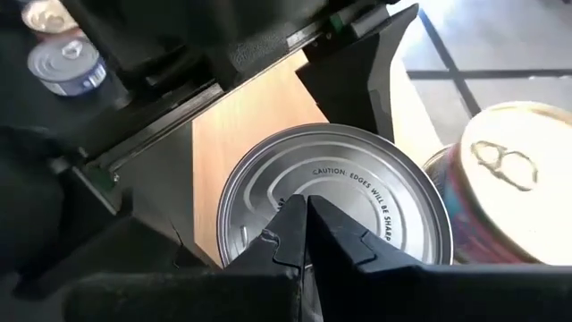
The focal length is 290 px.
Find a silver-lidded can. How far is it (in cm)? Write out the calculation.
Pixel: (328, 160)
Edge pixels: (222, 194), (437, 193)
Span in pixels = √((437 − 222)² + (194 − 193)²) = 215 px
Actual span ≈ 8.6 cm
Distance = focal length × actual span / span in pixels = 290 × 8.6 / 215 = 11.6 cm
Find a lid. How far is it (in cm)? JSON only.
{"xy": [517, 135], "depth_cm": 13.5}
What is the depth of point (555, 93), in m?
1.74
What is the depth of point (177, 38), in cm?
7.2
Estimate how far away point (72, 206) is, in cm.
8.6
